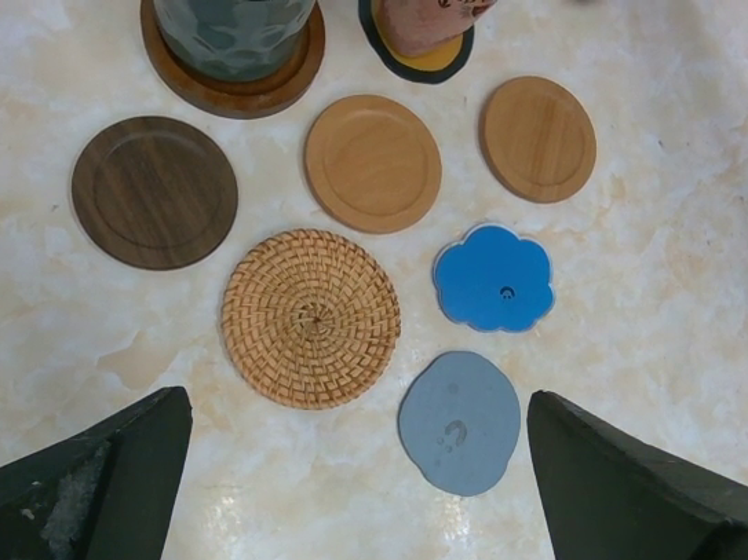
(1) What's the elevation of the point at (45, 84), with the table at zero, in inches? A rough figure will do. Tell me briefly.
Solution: It's 0 inches up.
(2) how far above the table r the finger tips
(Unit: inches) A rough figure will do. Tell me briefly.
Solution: The drop is 8 inches.
